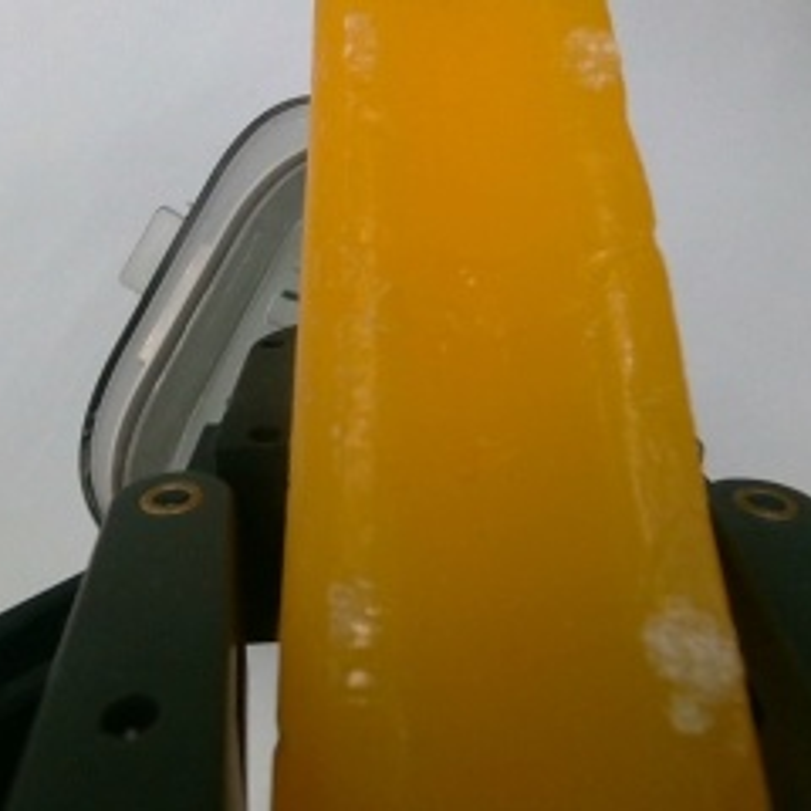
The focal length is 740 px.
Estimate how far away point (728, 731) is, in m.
0.06
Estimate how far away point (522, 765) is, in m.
0.06
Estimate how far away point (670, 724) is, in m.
0.06
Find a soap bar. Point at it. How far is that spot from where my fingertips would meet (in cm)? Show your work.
Where the fingertips would meet: pixel (411, 374), depth ≈ 10.8 cm
Soap bar: pixel (511, 664), depth ≈ 6.3 cm
Ahead = object depth − fingertip depth = 6.3 − 10.8 = -4.5 cm
Right of the fingertips ≈ 0.7 cm
Down from the fingertips ≈ 2.7 cm
Distance = √(ahead² + right² + down²) = √((-4.5)² + 0.7² + 2.7²) = 5.3 cm
